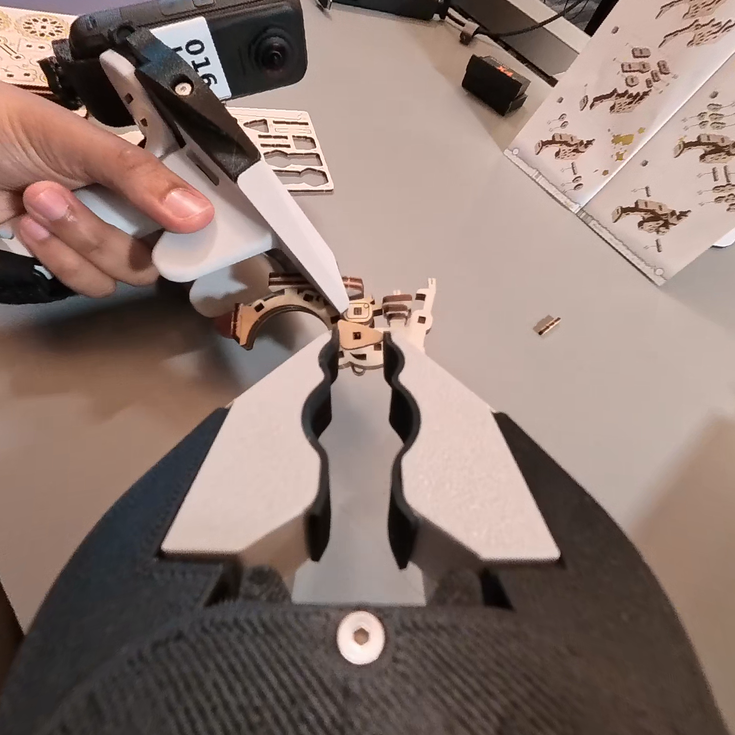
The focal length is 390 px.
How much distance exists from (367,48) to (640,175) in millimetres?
280

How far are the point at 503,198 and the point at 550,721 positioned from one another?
1.122 feet

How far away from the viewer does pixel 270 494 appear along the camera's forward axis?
0.239 feet

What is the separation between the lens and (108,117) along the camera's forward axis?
201mm

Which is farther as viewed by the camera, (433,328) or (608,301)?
(608,301)

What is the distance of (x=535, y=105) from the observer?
1.332 feet

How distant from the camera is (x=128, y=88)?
0.535 feet

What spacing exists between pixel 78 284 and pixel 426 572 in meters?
0.18

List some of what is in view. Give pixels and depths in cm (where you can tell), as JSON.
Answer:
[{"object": "instruction sheet", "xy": [683, 114], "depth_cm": 28.2}, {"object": "grey table", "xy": [502, 406]}]

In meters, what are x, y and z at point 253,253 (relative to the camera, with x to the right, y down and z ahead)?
(-0.046, -0.046, 0.156)

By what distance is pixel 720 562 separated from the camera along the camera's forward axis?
0.21m

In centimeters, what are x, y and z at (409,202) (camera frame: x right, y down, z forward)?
(3.1, -12.4, 29.4)

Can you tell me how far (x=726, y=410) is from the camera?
26.6 cm

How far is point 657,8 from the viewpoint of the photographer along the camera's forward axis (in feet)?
0.91

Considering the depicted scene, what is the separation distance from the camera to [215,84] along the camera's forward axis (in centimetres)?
21.1

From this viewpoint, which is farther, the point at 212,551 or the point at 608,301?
the point at 608,301

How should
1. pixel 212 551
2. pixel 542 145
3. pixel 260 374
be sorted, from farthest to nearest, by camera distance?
1. pixel 542 145
2. pixel 260 374
3. pixel 212 551

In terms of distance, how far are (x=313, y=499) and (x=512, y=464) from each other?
4.1 cm
